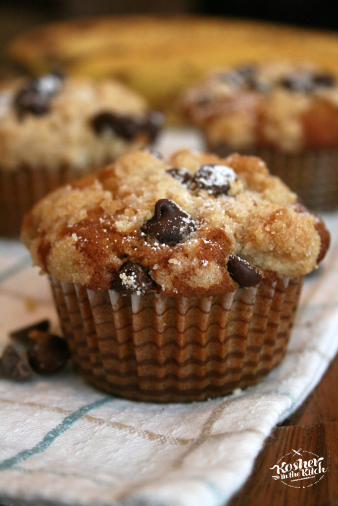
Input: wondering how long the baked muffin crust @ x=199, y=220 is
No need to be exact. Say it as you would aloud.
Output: Eight centimetres.
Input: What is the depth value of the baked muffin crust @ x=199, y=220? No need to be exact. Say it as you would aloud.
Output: Twenty centimetres.
